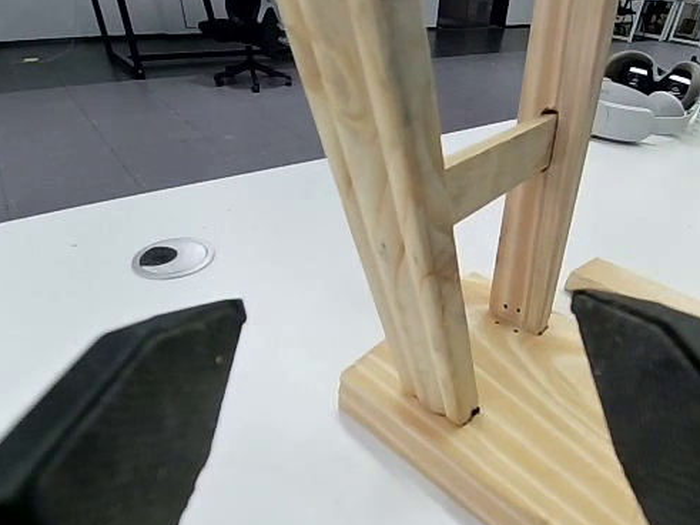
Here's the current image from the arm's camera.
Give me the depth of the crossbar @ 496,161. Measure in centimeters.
The camera is 18.1 centimeters from the crossbar @ 496,161.
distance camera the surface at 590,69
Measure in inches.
Around 7.5 inches.
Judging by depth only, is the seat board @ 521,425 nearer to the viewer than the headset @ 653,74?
Yes.
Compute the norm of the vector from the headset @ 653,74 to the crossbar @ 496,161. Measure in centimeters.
Roughly 70.4 centimeters in a straight line.
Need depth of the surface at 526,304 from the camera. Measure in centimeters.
It's 25.2 centimeters away.
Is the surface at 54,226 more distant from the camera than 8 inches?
Yes.
